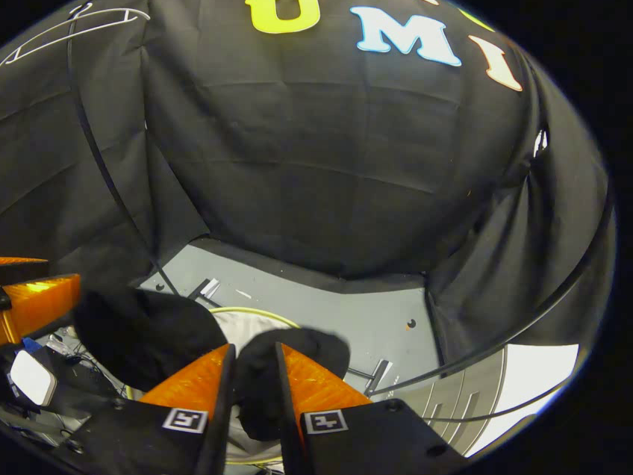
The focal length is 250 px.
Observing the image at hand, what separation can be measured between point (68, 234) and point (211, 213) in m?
0.660

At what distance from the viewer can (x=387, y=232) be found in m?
0.920

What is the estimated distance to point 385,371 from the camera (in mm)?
682

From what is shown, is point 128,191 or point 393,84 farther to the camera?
point 128,191

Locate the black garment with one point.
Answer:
(257, 398)

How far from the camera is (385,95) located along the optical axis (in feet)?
2.072

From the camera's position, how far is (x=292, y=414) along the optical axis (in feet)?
0.221

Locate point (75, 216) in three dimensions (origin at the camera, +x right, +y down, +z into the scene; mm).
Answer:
(-909, -109, 567)

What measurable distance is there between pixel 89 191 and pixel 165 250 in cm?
53.4

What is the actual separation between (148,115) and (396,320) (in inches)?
55.43

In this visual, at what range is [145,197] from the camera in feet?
2.843

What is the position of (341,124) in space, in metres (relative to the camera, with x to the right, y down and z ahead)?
(0.103, -0.421, 0.717)

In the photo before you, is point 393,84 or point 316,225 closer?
point 393,84

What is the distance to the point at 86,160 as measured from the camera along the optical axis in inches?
21.26

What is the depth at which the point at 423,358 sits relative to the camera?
0.736 meters

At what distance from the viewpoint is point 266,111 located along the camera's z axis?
718 millimetres

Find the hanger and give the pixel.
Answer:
(70, 32)

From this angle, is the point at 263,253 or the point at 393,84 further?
the point at 263,253

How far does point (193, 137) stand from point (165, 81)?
32.6 cm
